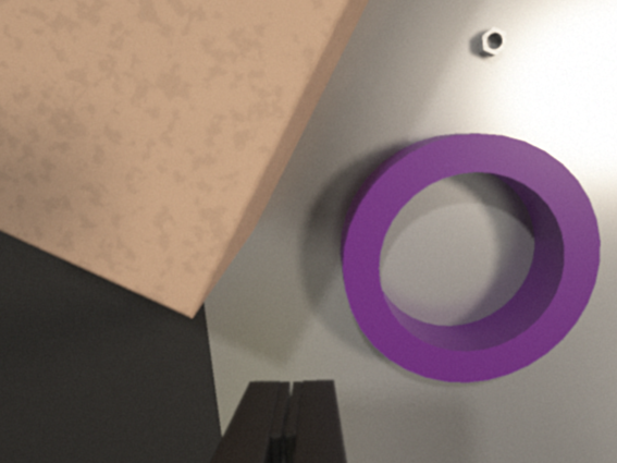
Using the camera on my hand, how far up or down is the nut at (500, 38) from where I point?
up 108 millimeters
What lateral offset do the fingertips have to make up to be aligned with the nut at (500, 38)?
right 80 millimeters
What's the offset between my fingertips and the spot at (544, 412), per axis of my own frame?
right 118 millimeters, then down 69 millimeters, then forward 100 millimeters
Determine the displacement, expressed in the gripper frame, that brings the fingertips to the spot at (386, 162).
right 33 millimeters, then up 57 millimeters, then forward 82 millimeters
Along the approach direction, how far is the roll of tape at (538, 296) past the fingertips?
81 millimeters
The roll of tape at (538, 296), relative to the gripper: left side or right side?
right
